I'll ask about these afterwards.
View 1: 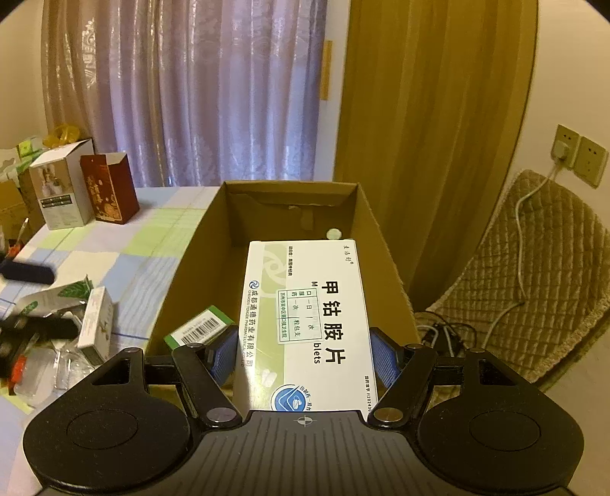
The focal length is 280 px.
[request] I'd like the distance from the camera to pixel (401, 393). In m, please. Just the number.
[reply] 0.066
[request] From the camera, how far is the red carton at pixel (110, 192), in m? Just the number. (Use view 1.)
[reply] 0.488
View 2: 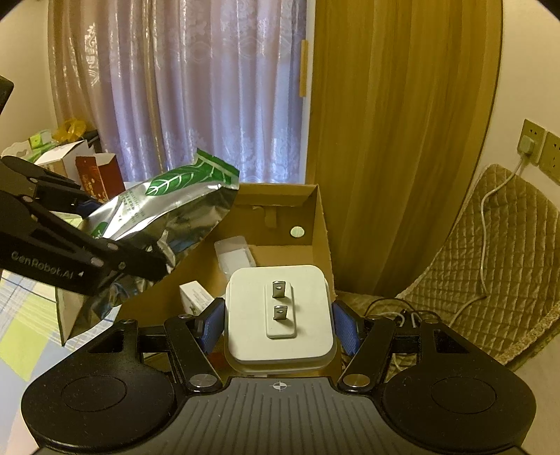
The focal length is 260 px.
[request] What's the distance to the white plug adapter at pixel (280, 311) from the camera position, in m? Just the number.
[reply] 0.118
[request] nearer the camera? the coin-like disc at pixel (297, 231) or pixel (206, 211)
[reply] pixel (206, 211)
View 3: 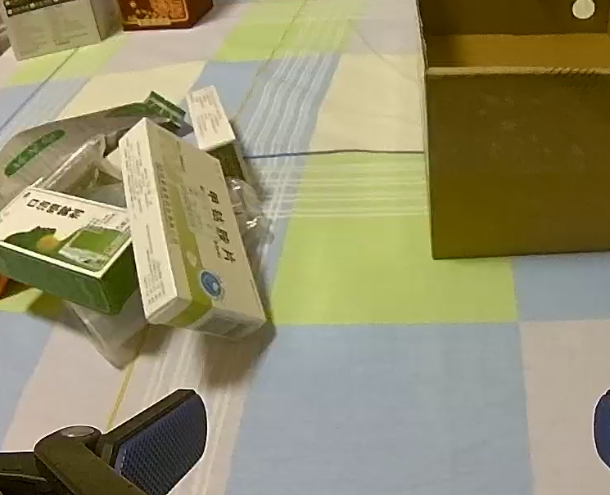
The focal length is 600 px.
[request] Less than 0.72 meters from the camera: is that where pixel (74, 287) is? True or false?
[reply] true
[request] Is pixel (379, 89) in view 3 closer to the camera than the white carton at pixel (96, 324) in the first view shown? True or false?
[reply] false
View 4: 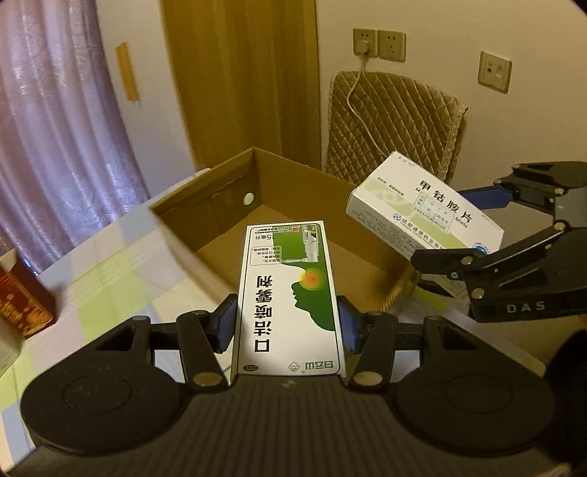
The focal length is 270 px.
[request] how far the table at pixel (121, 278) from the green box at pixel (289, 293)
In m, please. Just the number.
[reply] 0.421
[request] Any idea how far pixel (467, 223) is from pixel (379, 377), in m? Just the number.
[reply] 0.167
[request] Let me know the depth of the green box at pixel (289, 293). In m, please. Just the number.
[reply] 0.142
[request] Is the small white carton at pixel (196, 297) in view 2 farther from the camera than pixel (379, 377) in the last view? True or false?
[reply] true
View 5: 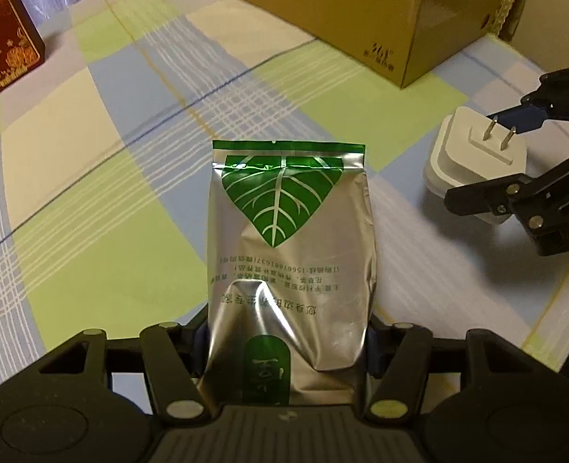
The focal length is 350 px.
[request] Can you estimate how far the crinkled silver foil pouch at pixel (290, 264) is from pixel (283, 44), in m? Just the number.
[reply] 0.305
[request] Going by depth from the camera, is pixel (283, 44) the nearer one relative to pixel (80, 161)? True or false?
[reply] false
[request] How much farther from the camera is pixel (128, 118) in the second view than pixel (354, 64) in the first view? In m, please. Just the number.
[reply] 0.802
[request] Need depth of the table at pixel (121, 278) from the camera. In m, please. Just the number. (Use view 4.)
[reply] 0.429
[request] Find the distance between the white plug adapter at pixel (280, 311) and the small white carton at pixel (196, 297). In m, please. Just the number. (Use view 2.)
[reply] 0.224
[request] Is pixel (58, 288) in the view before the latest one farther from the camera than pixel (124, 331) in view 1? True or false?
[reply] true
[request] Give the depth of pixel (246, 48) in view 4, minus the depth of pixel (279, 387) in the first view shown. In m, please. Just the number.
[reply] 0.469
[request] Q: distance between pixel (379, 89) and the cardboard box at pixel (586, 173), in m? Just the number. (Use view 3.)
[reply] 0.262
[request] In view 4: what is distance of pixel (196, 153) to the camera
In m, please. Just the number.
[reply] 0.649
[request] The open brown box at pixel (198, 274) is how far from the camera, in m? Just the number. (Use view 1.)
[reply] 0.312
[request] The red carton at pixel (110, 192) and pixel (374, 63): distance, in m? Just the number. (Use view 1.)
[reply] 0.622
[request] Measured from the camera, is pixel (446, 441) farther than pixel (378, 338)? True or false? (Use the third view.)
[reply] false
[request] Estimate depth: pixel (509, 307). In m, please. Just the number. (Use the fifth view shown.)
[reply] 0.208
